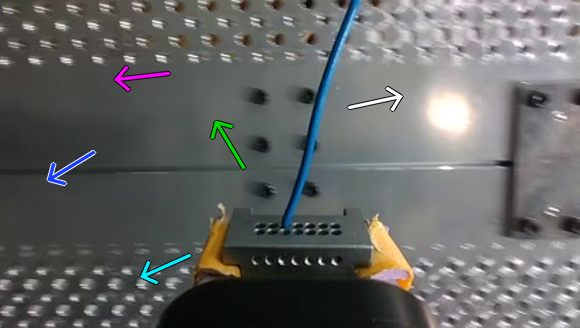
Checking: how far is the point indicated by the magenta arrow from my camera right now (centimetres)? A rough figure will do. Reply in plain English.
Maybe 26 cm.
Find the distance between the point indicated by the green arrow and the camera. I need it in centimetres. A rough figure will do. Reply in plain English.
26 cm or so.
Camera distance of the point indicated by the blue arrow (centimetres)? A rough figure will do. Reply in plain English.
It's about 27 cm away.
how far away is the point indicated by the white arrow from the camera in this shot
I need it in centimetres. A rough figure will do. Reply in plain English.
26 cm, roughly.
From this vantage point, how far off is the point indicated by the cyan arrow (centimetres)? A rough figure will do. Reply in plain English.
29 cm or so.
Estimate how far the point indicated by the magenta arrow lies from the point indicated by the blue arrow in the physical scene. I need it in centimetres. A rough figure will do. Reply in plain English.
Roughly 8 cm.
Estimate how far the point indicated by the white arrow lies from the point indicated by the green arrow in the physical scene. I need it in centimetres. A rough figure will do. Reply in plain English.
It comes to 12 cm.
